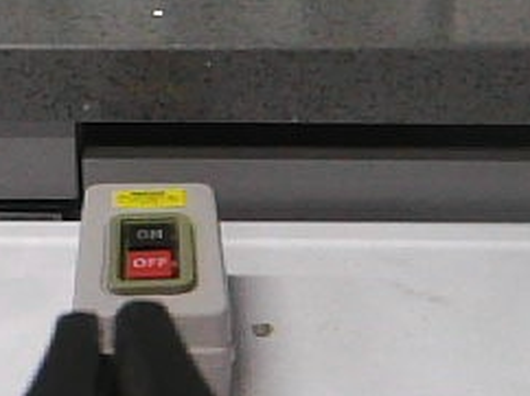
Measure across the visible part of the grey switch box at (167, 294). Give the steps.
Physical span ≈ 5.5 cm
Edges: (75, 294), (226, 294)
Span in the image = 226 - 75 = 151 px
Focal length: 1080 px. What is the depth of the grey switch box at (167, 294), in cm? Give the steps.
Distance = focal length · physical span / span in the image = 1080 · 5.5 / 151 = 39.3 cm
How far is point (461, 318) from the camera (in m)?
0.457
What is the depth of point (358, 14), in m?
0.538
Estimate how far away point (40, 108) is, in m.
0.511
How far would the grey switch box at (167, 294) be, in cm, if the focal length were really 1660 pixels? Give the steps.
Distance = focal length · physical span / span in the image = 1660 · 5.5 / 151 = 60.5 cm
